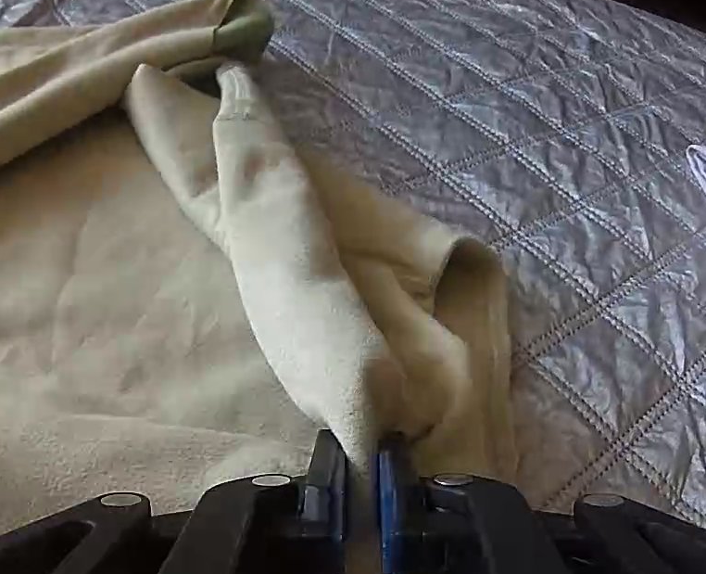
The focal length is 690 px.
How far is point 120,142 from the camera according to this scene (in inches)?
11.78

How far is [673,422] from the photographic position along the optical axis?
0.247 m

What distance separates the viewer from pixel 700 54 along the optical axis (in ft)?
1.757

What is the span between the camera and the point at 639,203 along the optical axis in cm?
34.6

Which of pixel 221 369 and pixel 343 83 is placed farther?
pixel 343 83

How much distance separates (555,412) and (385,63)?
0.249 meters

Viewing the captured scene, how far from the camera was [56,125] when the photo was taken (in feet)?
0.927

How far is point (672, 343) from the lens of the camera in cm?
27.7

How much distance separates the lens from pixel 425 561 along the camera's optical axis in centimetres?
9.0

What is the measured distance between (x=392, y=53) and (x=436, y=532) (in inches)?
14.67

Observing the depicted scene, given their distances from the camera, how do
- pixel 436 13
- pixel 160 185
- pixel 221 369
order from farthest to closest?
pixel 436 13 → pixel 160 185 → pixel 221 369

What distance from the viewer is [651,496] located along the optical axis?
0.729 feet

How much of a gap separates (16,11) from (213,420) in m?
0.335

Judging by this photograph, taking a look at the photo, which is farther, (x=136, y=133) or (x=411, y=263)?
(x=136, y=133)

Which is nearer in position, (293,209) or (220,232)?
(293,209)

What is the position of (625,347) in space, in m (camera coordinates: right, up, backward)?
(0.113, -0.025, -0.271)

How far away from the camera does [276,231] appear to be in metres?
0.198

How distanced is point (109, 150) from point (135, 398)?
0.432 feet

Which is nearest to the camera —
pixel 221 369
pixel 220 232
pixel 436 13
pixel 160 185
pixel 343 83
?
pixel 221 369

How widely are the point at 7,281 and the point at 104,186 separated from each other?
0.063 m

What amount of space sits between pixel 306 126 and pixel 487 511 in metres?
0.281

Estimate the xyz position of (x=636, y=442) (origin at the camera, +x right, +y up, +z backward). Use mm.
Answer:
(105, -58, -238)

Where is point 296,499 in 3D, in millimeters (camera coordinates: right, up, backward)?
(-8, -31, -99)
